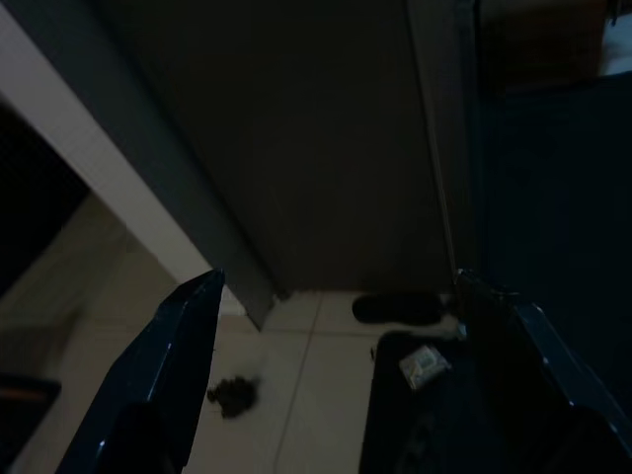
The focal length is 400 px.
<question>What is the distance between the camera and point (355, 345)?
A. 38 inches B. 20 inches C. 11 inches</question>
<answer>A.</answer>
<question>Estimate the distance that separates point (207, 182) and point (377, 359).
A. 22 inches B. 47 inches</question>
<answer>A.</answer>
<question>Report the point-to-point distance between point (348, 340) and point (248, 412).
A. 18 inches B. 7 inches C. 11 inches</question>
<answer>C.</answer>
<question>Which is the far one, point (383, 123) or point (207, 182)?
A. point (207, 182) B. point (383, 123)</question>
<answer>A.</answer>
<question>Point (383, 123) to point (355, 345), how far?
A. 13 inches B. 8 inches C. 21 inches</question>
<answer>C.</answer>
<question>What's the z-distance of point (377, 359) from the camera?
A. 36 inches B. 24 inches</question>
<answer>A.</answer>
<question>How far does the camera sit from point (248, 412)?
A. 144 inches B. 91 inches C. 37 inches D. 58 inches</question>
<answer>C.</answer>
